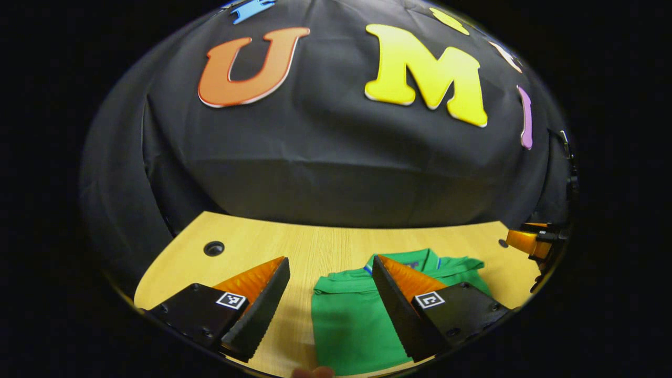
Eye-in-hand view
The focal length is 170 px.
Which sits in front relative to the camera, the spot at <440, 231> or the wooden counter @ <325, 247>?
wooden counter @ <325, 247>
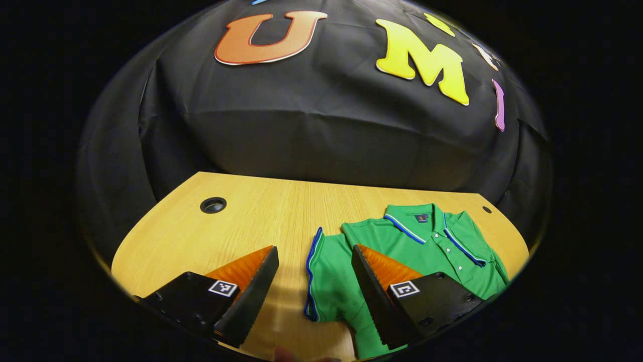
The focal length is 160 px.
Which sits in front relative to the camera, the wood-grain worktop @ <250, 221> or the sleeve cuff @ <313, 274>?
sleeve cuff
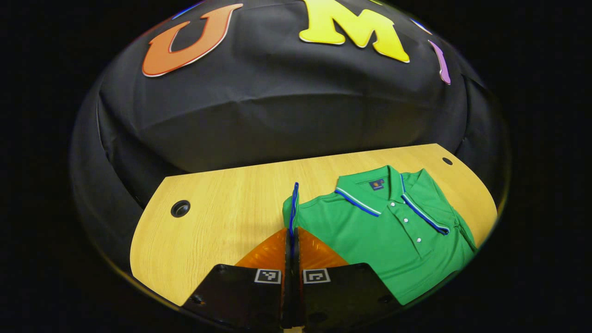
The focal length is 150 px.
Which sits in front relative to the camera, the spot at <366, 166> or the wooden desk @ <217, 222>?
wooden desk @ <217, 222>
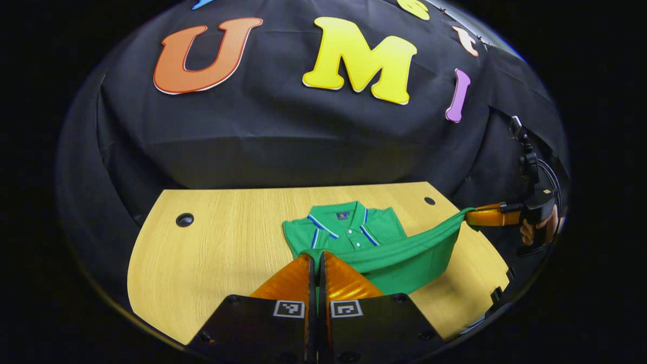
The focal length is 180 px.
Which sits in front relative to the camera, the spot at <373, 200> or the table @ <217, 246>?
table @ <217, 246>
